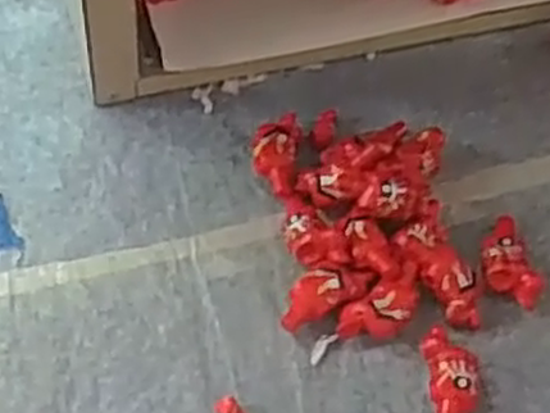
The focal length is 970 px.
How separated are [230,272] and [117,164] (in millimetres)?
66

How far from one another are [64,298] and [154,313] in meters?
0.034

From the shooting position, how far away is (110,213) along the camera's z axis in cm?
37.8

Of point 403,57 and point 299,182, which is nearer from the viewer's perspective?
point 299,182

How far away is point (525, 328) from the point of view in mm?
367

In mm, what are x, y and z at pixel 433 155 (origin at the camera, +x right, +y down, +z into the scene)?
(61, -20, 388)

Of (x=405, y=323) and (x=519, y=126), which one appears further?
(x=519, y=126)

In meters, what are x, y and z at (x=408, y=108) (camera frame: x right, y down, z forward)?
(0.055, -0.041, 0.418)

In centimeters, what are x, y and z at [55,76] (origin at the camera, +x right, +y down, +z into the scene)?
(-9.4, -5.6, 41.1)

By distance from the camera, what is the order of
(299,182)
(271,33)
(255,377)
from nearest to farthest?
(255,377) → (299,182) → (271,33)

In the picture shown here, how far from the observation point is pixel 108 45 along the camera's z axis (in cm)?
37.4

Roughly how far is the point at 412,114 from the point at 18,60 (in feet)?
0.556

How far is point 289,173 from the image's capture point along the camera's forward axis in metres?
0.384

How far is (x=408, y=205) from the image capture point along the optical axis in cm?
37.1

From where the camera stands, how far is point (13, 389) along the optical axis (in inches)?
13.18

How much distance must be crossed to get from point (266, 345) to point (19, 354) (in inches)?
3.54

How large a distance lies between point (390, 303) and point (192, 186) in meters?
0.093

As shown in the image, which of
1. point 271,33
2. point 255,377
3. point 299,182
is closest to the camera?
point 255,377

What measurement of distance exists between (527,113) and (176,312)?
0.569 ft

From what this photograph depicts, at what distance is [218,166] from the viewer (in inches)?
15.54

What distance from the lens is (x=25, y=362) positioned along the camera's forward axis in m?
0.341

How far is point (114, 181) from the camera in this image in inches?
15.19
